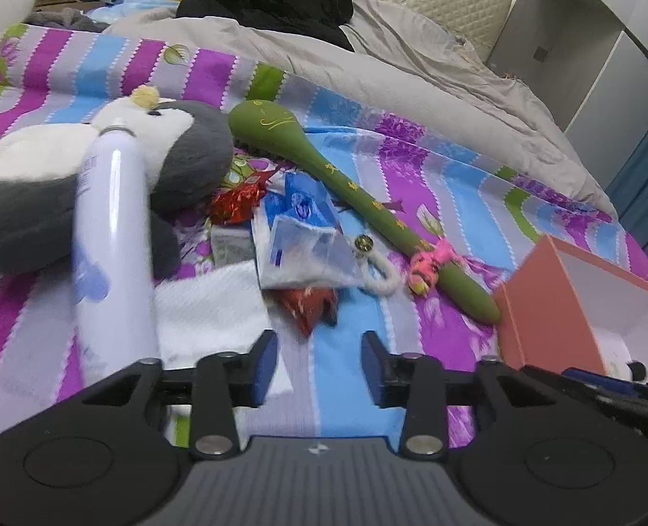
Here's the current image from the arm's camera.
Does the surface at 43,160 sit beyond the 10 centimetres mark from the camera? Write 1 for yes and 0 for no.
1
